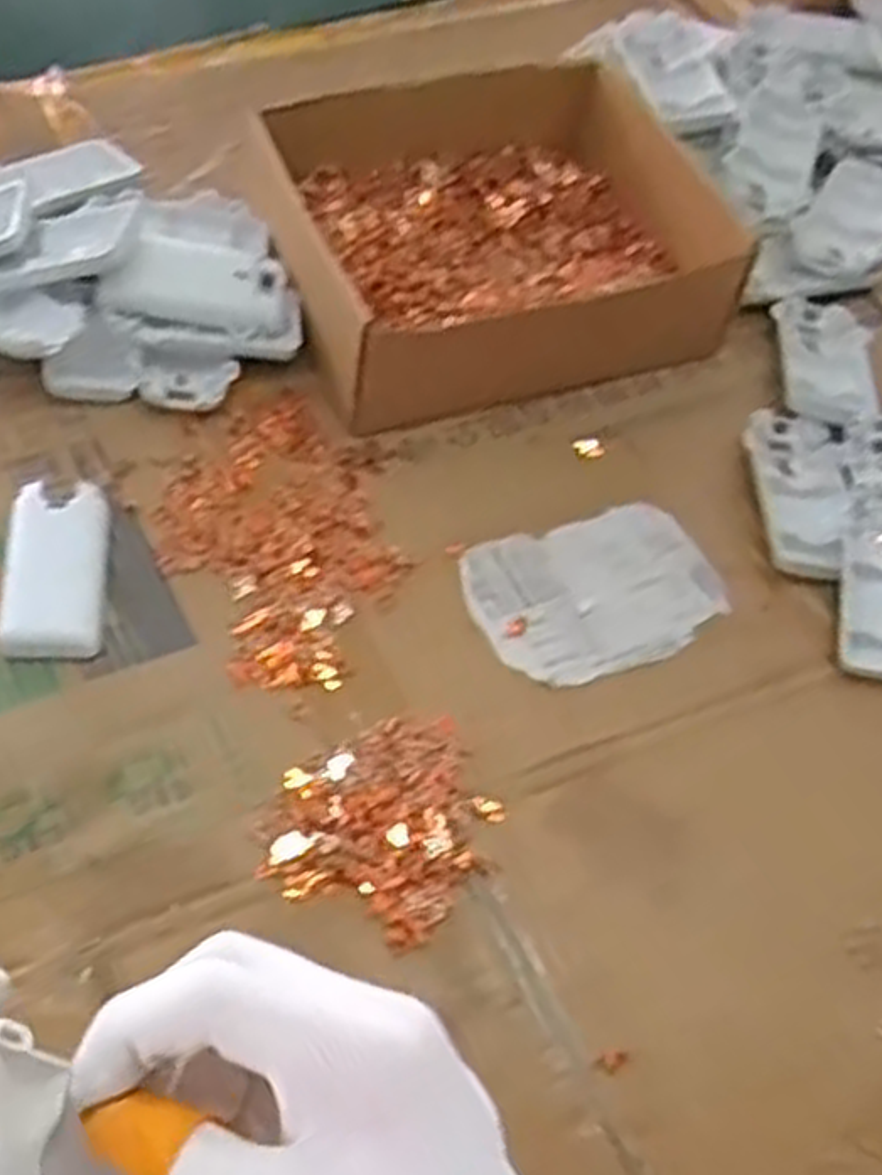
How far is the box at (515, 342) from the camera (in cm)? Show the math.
Endpoints: (307, 324), (746, 225)
Physical size ≈ 23.7 cm
Size in the image = sqrt((746 - 307)^2 + (324 - 225)^2) = 450 px
Focal length ≈ 1290 px
Depth = focal length * physical size / size in the image = 1290 * 23.7 / 450 = 67.9 cm
